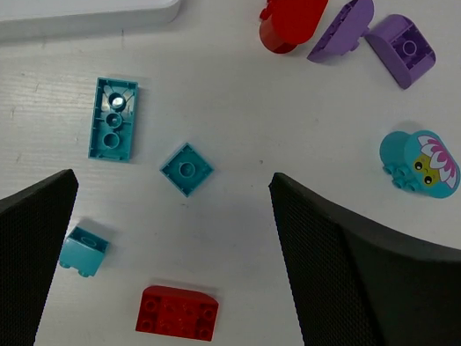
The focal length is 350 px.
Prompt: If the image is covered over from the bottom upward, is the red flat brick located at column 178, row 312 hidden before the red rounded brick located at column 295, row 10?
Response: Yes

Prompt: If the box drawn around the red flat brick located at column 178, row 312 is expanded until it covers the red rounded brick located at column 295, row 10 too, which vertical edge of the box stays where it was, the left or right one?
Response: Left

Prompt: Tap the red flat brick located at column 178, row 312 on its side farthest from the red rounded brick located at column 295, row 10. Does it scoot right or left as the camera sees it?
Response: Right

